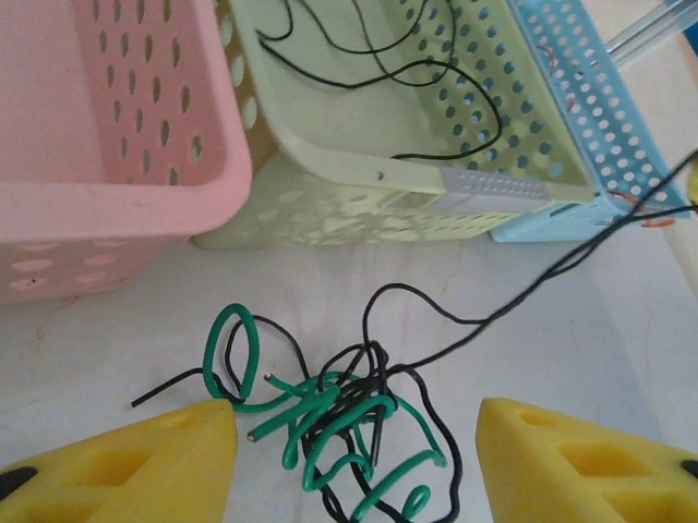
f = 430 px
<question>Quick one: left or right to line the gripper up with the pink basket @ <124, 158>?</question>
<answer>Left.</answer>
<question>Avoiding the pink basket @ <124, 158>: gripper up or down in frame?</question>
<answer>Down.</answer>
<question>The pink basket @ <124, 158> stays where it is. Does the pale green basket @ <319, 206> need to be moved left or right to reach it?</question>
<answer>Left.</answer>
